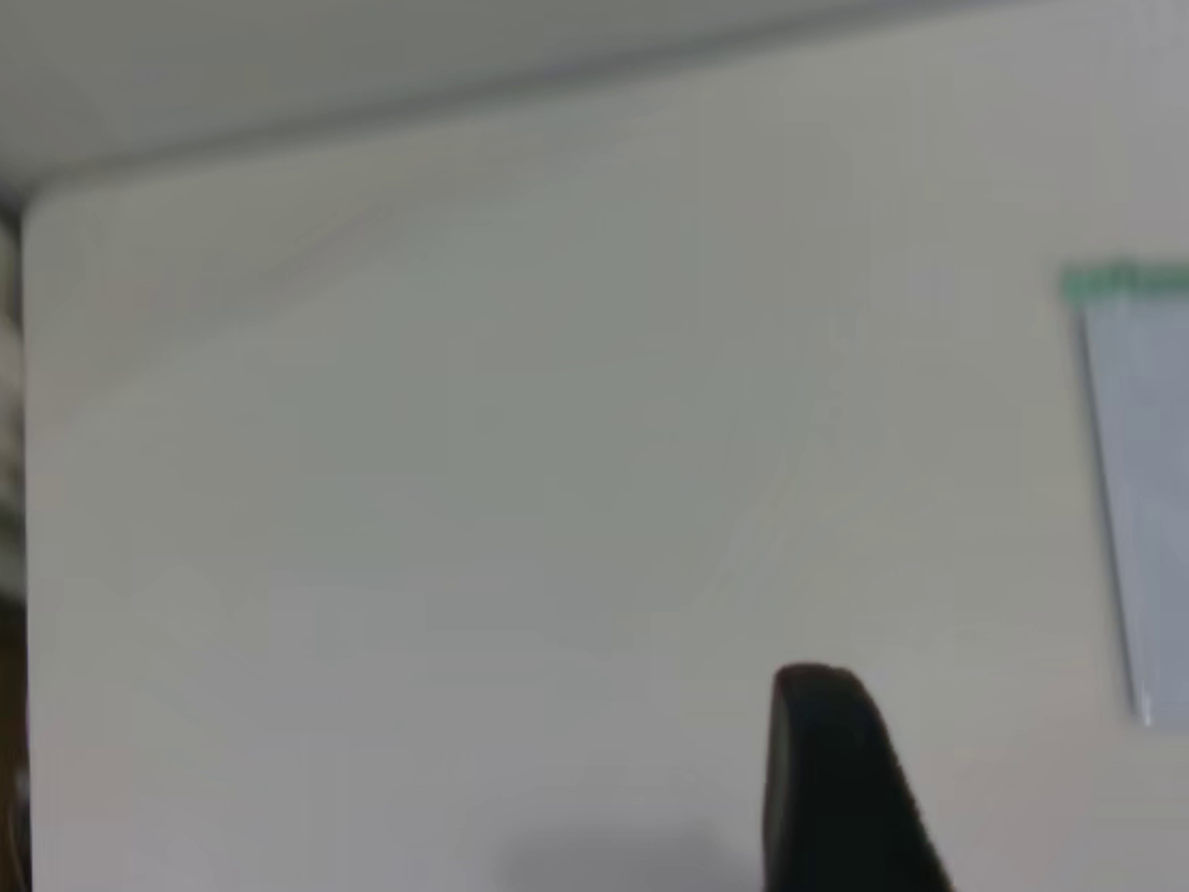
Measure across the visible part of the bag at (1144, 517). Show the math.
Physical span ≈ 23.5 cm
Opposite edges: (1144, 264), (1144, 724)
Apparent span = 724 - 264 = 460 px
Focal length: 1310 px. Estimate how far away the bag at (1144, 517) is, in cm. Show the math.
Depth = focal length * physical span / apparent span = 1310 * 23.5 / 460 = 66.9 cm
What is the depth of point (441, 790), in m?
0.644
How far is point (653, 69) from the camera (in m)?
0.757
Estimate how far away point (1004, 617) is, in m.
0.637
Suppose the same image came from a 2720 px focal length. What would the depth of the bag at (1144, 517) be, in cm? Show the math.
Depth = focal length * physical span / apparent span = 2720 * 23.5 / 460 = 139.0 cm
